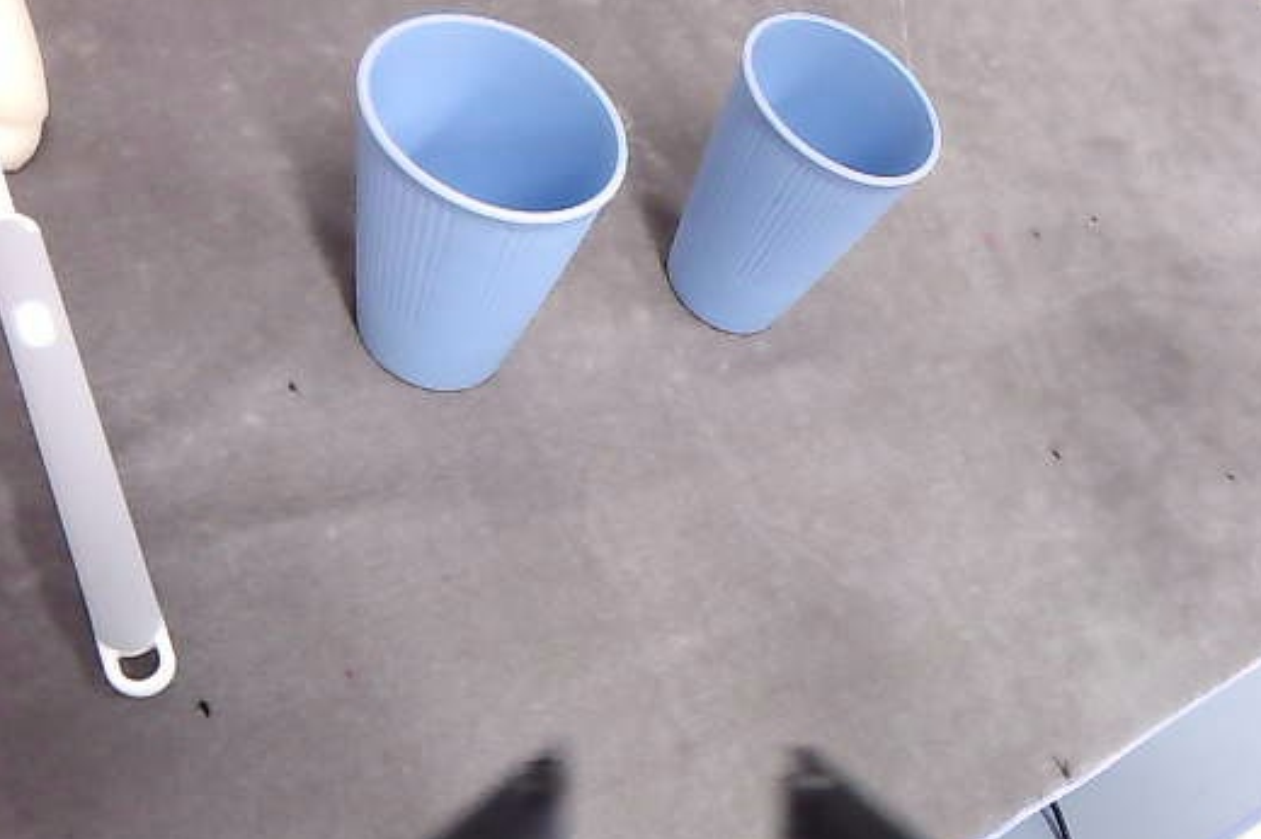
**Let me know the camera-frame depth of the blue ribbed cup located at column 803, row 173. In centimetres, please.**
38.5

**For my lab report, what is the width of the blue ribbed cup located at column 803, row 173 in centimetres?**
7.1

